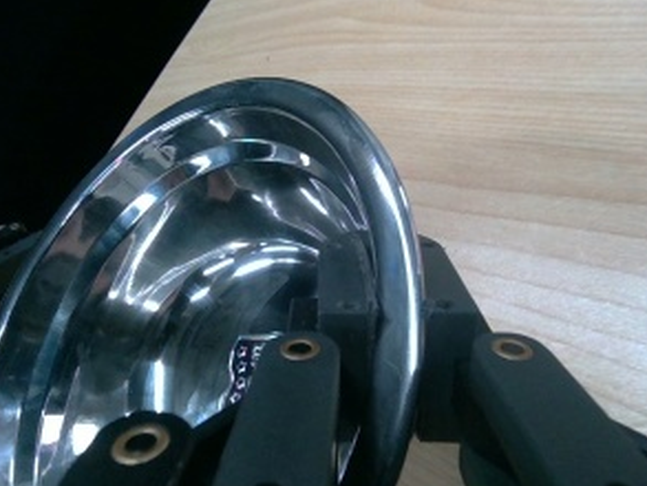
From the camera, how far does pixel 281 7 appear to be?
0.368 metres

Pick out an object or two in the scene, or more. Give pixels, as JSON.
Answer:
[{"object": "bowl", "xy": [199, 312]}]

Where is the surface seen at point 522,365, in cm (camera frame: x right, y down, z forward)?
(2.8, 1.7, 6.6)

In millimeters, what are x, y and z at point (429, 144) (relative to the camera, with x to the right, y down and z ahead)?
(44, -40, 196)

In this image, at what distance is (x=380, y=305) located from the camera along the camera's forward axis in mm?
77

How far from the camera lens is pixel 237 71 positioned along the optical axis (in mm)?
360

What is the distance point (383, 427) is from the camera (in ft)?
0.229

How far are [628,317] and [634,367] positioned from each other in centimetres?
1.3

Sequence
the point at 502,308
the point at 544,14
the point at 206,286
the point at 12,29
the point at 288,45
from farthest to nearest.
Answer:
1. the point at 12,29
2. the point at 288,45
3. the point at 544,14
4. the point at 206,286
5. the point at 502,308

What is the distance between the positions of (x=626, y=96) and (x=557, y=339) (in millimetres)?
84

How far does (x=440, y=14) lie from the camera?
0.235m

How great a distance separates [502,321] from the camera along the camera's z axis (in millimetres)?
142

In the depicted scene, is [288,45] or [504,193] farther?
[288,45]

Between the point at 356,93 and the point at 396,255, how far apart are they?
0.608 ft

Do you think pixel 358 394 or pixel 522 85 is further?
pixel 522 85

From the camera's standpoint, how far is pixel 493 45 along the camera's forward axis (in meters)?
0.200

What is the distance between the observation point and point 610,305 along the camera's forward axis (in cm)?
12.5

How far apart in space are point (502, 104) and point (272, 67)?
0.620 feet
